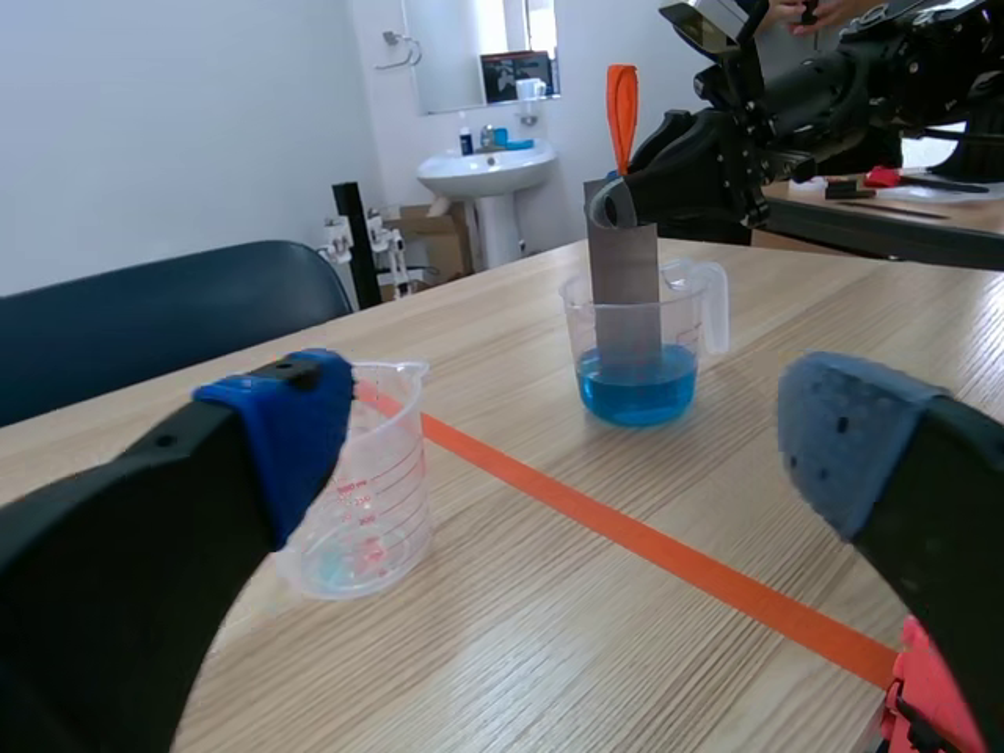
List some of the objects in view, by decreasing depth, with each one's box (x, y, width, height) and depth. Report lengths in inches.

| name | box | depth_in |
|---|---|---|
| cardboard box | [384, 202, 90, 82] | 109.1 |
| wall mirror | [403, 0, 157, 115] | 102.4 |
| white pedestal sink | [417, 140, 140, 128] | 98.6 |
| metal towel ring | [375, 31, 49, 40] | 95.7 |
| dark blue chair | [0, 242, 351, 185] | 25.9 |
| measuring cup with blue liquid | [562, 259, 167, 168] | 15.0 |
| clear plastic measuring cup | [278, 362, 153, 237] | 10.5 |
| orange tape strip | [424, 416, 472, 273] | 9.0 |

